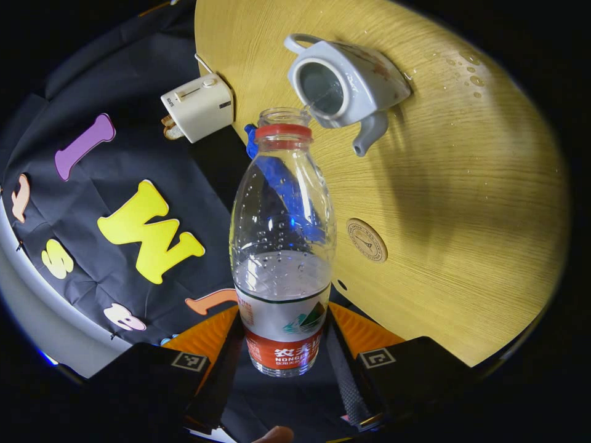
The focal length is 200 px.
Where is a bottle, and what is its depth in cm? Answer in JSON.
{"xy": [282, 234], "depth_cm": 8.7}
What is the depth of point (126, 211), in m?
0.525
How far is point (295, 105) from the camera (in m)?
0.237
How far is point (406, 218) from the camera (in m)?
0.195
